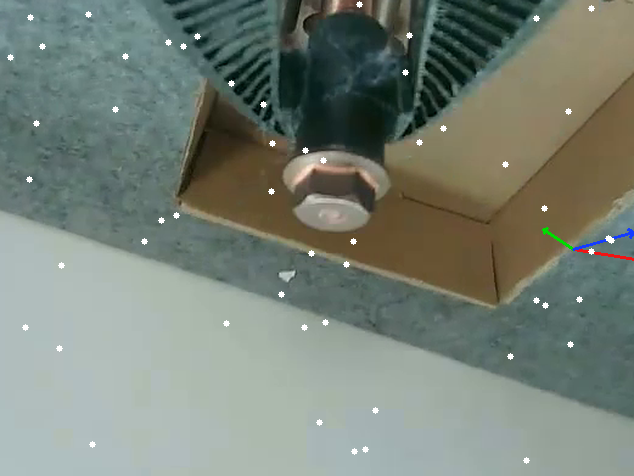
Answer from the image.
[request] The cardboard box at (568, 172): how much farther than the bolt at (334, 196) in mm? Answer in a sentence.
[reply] Behind the bolt at (334, 196), at a greater camera distance, sits the cardboard box at (568, 172), by 135 mm.
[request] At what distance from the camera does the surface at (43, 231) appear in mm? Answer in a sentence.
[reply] The estimated depth of the surface at (43, 231) from the camera is 326 mm.
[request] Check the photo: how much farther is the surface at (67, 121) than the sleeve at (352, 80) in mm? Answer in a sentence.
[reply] The surface at (67, 121) is more remote from the camera than the sleeve at (352, 80) by 155 mm.
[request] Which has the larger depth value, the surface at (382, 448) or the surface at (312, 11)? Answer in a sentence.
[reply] Of the pair the surface at (382, 448) and the surface at (312, 11), the one farther out is the surface at (382, 448).
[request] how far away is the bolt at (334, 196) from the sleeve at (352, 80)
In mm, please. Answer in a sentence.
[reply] From the sleeve at (352, 80) to the bolt at (334, 196) it is 24 mm.
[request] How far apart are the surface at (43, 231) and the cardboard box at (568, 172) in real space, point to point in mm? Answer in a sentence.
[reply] The vector from the surface at (43, 231) to the cardboard box at (568, 172) has a length of 286 mm.
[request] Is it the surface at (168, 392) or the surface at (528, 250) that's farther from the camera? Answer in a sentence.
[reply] From the camera's viewpoint, the farther of the surface at (168, 392) and the surface at (528, 250) is the surface at (168, 392).
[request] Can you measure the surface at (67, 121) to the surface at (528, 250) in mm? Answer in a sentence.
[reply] The Euclidean distance from the surface at (67, 121) to the surface at (528, 250) measures 223 mm.
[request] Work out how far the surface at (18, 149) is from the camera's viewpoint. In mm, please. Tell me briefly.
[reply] The surface at (18, 149) sits 279 mm from the camera.
